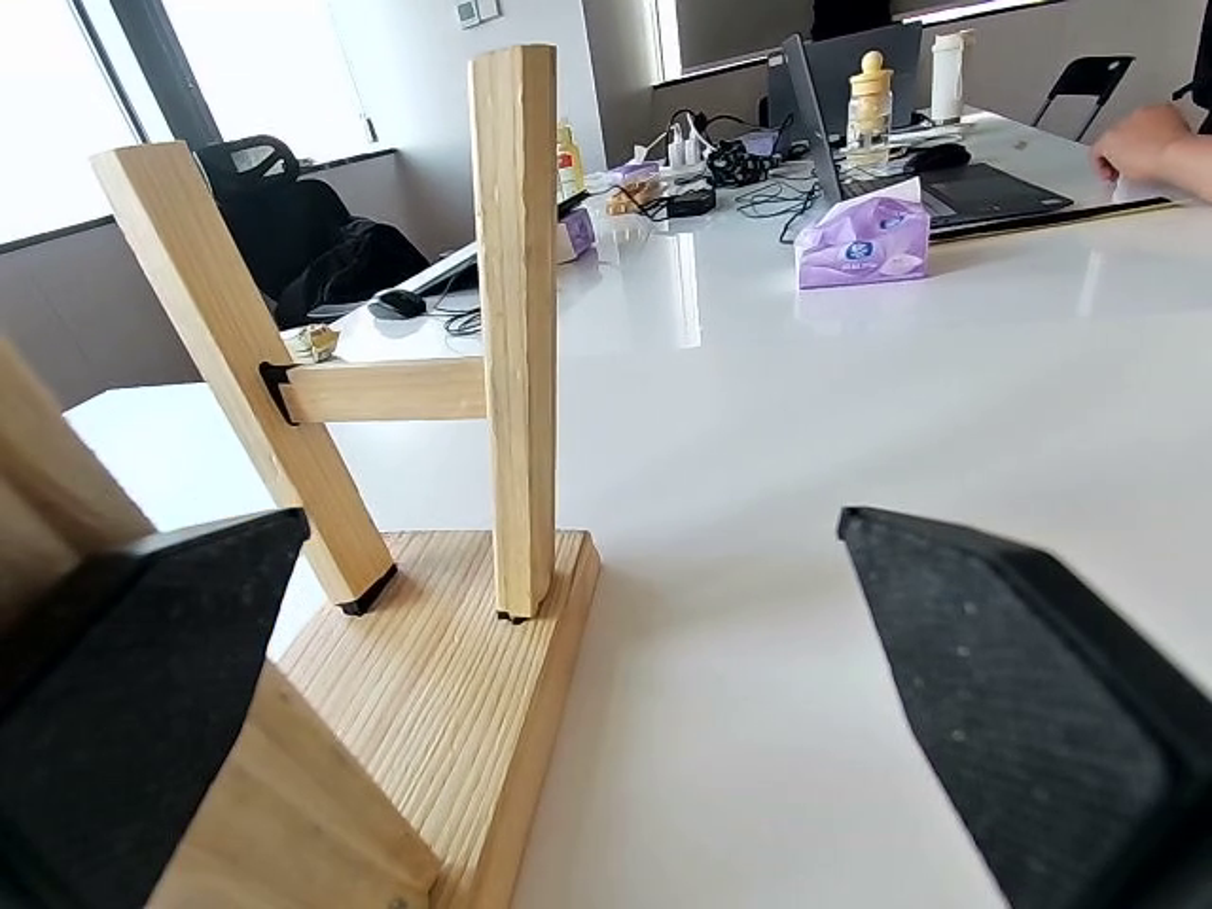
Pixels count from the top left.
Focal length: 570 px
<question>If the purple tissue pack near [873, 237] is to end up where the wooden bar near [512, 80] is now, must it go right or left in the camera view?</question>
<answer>Left</answer>
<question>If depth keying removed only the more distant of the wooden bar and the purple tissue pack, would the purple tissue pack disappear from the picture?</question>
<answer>Yes</answer>
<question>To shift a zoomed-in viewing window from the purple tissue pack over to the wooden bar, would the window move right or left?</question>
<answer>Left</answer>
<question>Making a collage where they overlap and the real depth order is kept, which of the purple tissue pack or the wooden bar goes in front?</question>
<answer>The wooden bar</answer>
